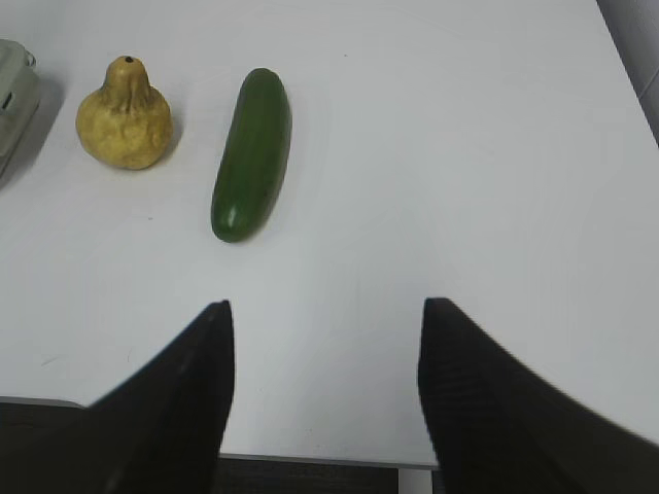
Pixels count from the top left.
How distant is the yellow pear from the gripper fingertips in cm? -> 32.8 centimeters
